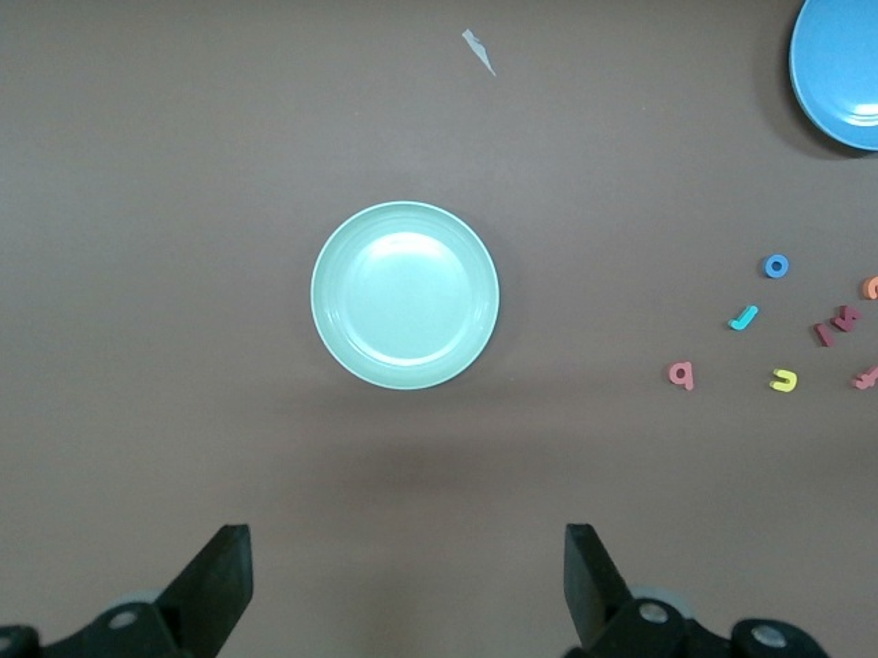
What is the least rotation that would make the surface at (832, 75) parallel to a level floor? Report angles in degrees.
3
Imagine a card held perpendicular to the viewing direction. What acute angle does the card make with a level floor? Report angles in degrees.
7
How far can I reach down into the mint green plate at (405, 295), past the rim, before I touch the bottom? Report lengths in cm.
2.0
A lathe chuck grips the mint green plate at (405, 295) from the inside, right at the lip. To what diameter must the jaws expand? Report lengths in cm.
18.6
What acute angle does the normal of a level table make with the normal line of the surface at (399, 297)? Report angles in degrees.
1
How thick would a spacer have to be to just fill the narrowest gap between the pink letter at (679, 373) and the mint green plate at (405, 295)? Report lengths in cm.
20.3
